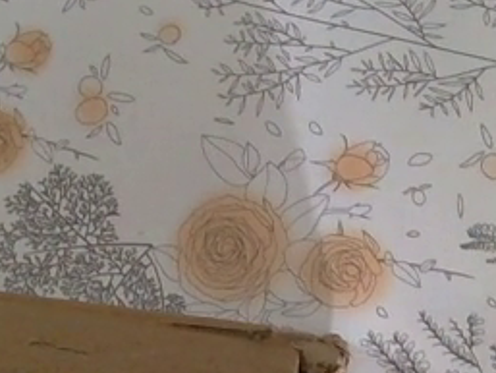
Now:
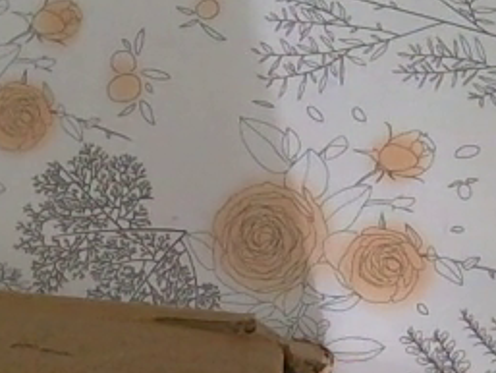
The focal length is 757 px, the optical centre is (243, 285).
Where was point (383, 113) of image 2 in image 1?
[338, 125]
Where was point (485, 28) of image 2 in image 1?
[433, 42]
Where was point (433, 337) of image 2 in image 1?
[392, 339]
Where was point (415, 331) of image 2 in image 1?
[375, 334]
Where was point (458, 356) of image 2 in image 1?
[418, 357]
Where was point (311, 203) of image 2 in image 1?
[271, 214]
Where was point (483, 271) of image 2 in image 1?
[439, 273]
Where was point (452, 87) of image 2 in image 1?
[404, 99]
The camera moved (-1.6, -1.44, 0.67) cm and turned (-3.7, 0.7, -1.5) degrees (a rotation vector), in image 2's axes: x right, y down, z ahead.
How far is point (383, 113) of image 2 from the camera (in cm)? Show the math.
Same point in image 1: (338, 125)
Lens distortion: small
Corrected for the turn = (338, 125) rotated by (3.7, -0.7, 1.5) degrees = (335, 76)
Shift in x = 335 - 383 = -48 px
Pixels from centre = 335 - 243 = 92 px
Depth = (focal length * move right - pixels from centre * move ahead) / shift = (757 * (-1.6) - 92 * 0.67) / (-48) = (-1211.2 - 61.64) / (-48) = -1272.84 / (-48) = 26.5 cm
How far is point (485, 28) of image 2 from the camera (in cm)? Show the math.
Same point in image 1: (433, 42)
Lens distortion: small
Corrected for the turn = (433, 42) rotated by (3.7, -0.7, 1.5) degrees = (435, -7)
Shift in x = 435 - 485 = -50 px
Pixels from centre = 435 - 243 = 192 px
Depth = (focal length * move right - pixels from centre * move ahead) / shift = (757 * (-1.6) - 192 * 0.67) / (-50) = (-1211.2 - 128.64) / (-50) = -1339.84 / (-50) = 26.8 cm
